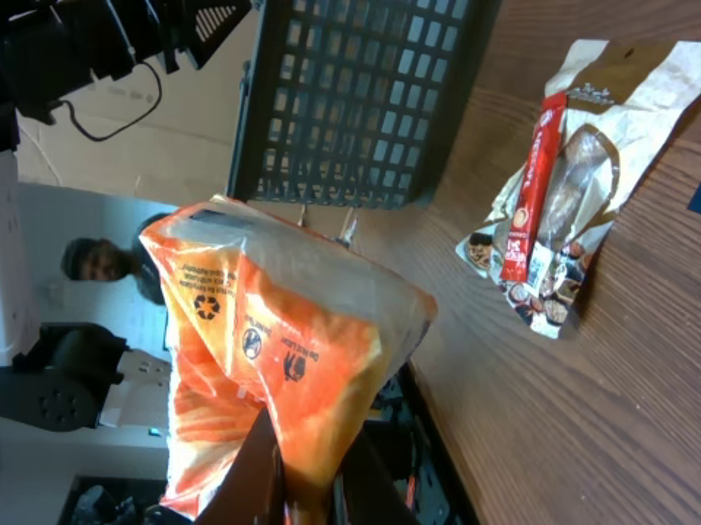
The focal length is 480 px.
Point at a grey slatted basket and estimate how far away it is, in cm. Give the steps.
Pixel: (358, 79)
Edge pixels: (241, 93), (464, 105)
Span in pixels = sqrt((464 - 241)**2 + (105 - 93)**2) = 223 px
Actual span ~ 28.0 cm
Depth = focal length * actual span / span in pixels = 480 * 28.0 / 223 = 60.3 cm
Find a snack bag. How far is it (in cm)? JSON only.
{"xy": [297, 328], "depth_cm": 7.8}
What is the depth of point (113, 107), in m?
0.856
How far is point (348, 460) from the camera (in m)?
0.072
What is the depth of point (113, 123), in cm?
86.6
